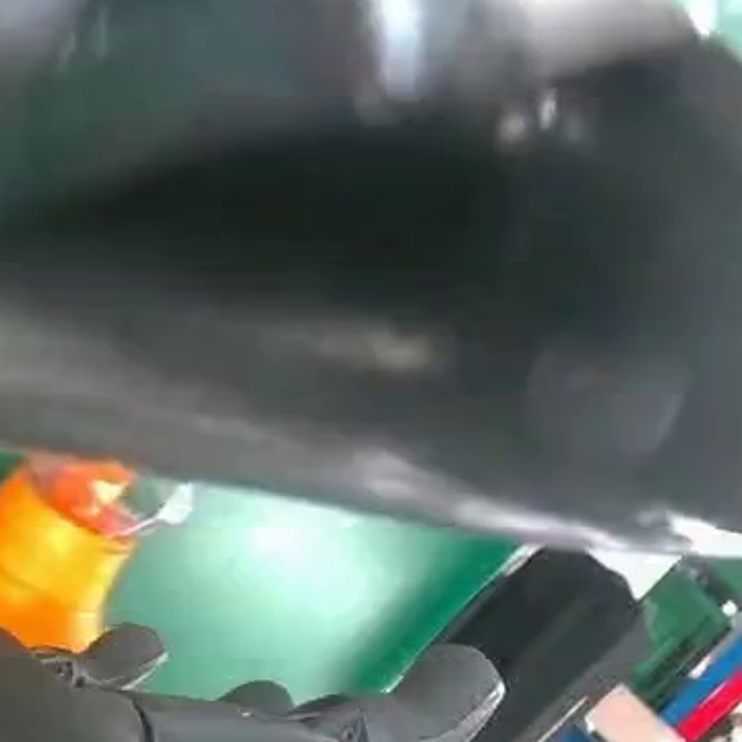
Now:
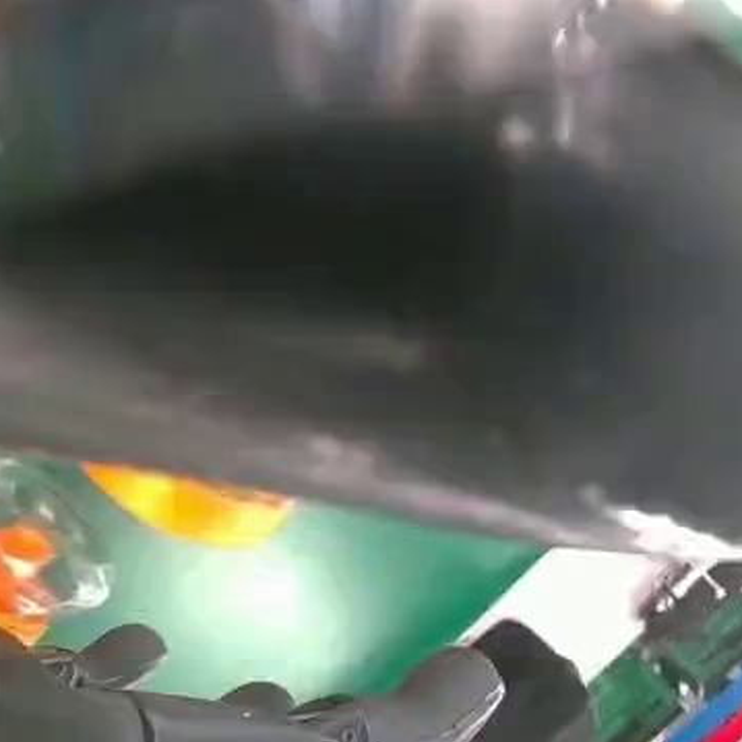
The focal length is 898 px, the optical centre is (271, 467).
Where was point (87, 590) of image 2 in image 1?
[172, 507]
